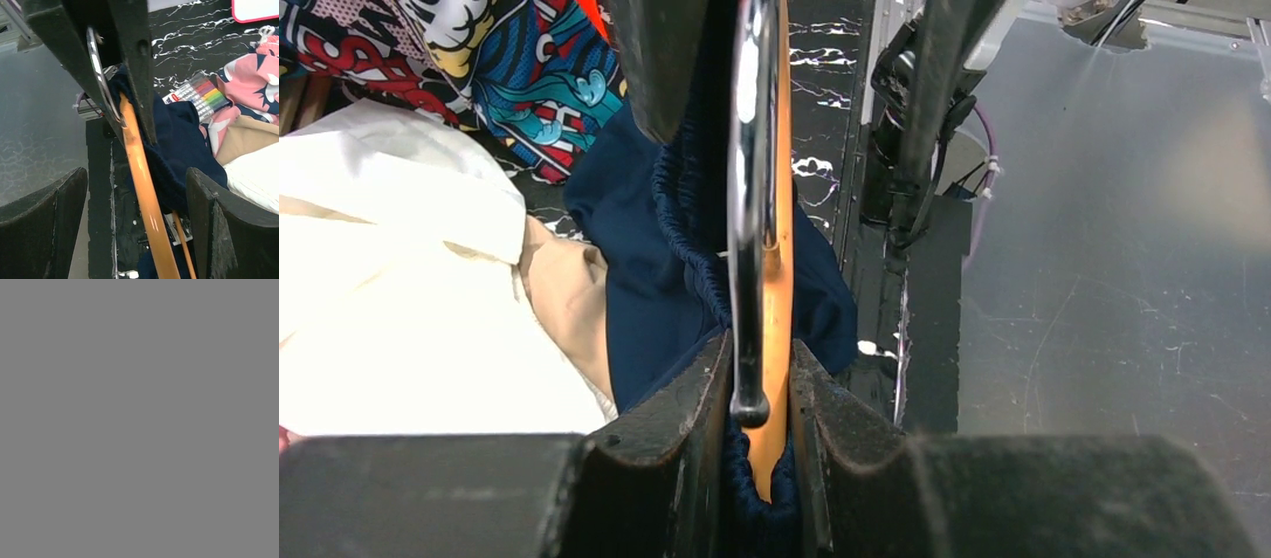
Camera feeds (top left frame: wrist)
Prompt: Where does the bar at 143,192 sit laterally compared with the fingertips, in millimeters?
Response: Right 5 mm

